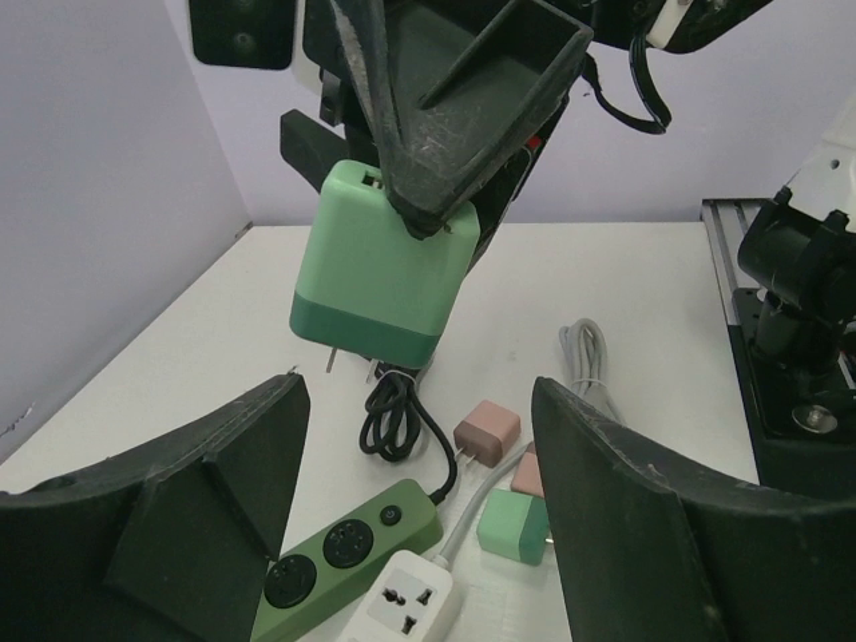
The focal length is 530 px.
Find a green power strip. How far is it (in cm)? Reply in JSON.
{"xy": [335, 567], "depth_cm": 35.7}
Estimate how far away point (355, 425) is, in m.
0.49
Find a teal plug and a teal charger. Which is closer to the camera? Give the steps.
Teal plug: pixel (512, 531), depth ≈ 35.9 cm
Teal charger: pixel (376, 293), depth ≈ 13.0 cm
Depths: 13.0 < 35.9
Answer: teal charger
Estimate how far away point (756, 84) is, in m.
0.60
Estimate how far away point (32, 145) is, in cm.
57.5
